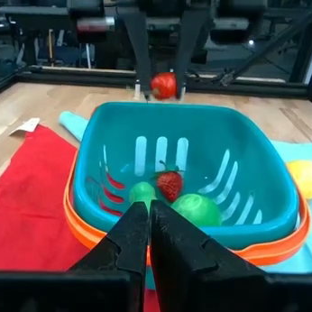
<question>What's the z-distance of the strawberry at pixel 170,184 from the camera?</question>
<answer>approximately 13.0 inches</answer>
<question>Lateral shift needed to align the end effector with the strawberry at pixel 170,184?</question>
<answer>1.8 inches right</answer>
